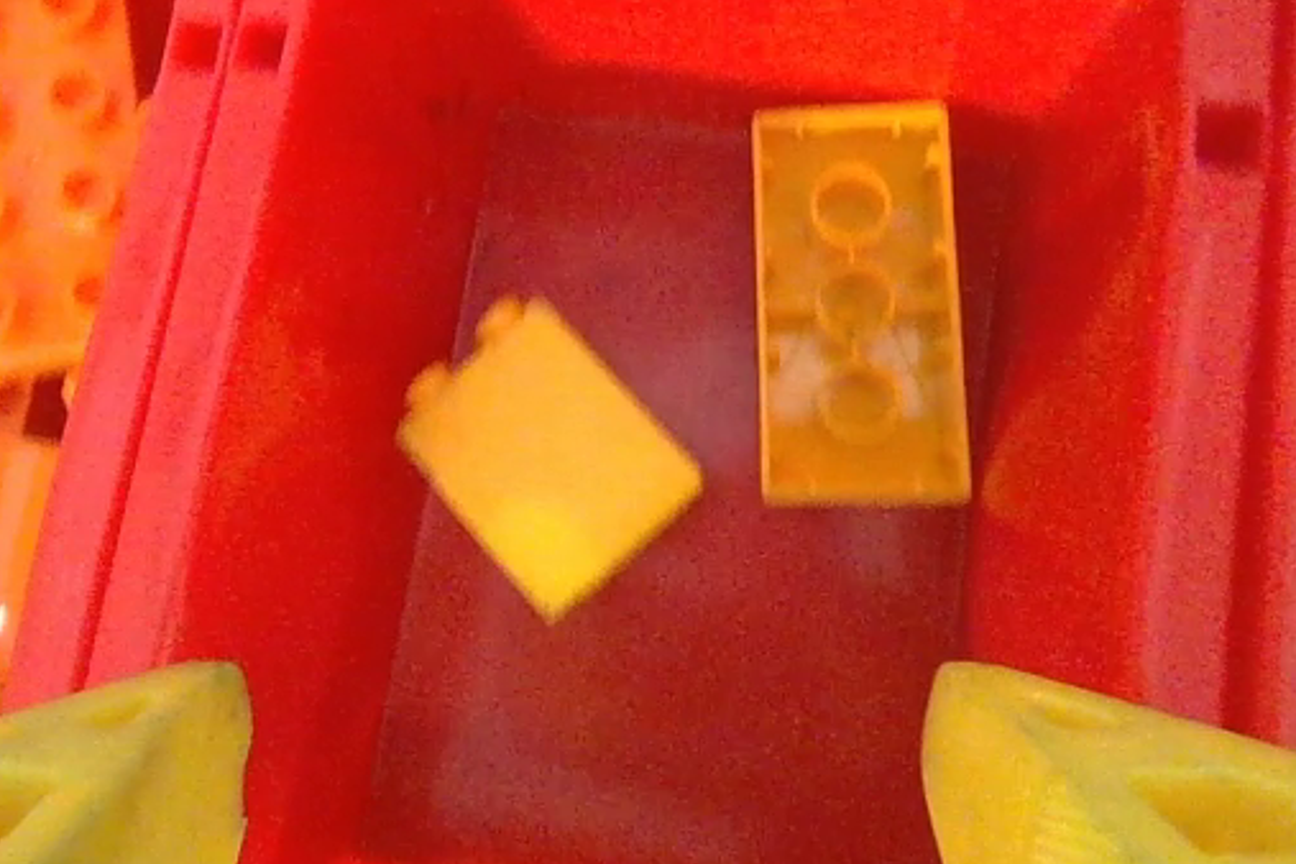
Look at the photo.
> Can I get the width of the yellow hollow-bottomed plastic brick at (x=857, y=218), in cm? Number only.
3.1
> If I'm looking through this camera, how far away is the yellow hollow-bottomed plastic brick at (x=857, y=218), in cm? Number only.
16.3
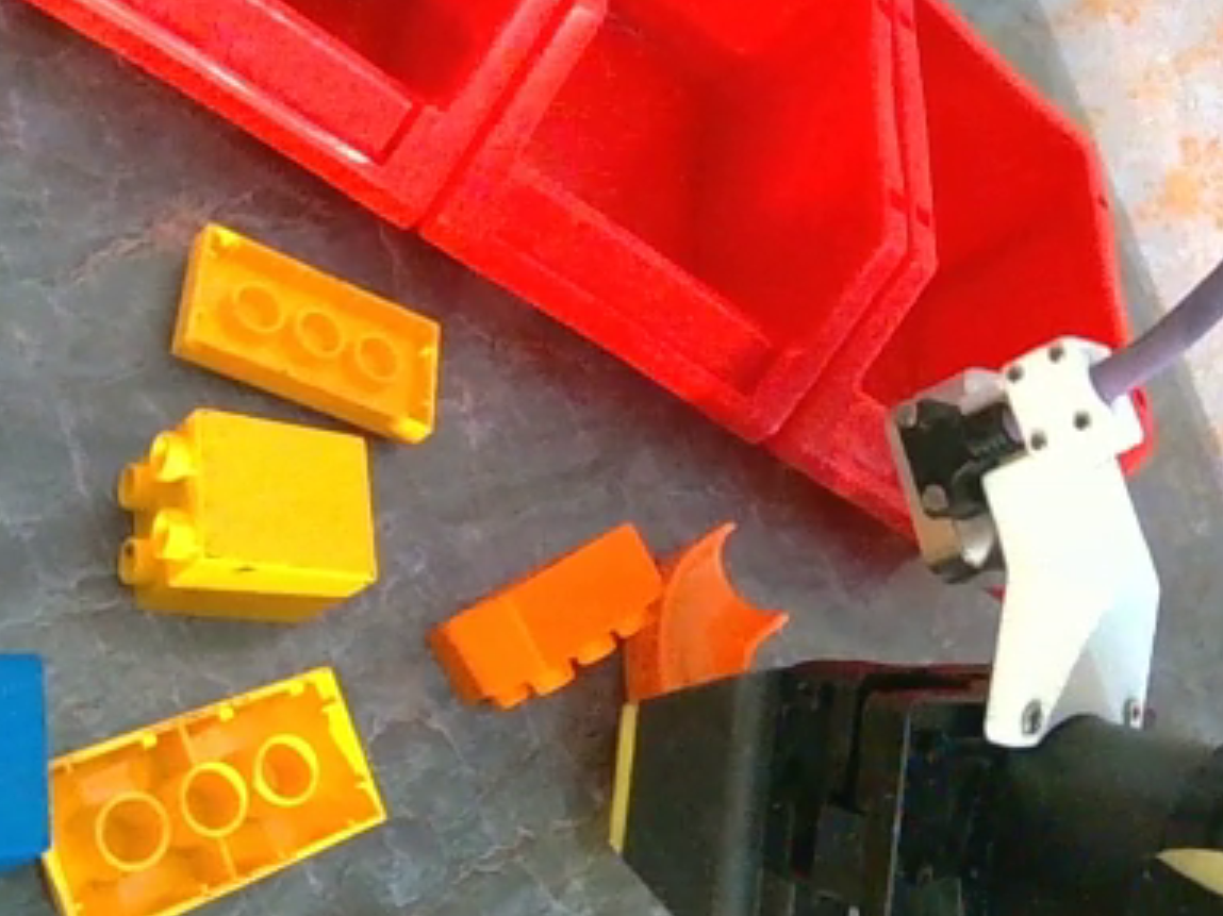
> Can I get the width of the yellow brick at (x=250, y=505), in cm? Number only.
5.0
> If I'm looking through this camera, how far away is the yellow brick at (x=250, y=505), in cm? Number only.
24.2
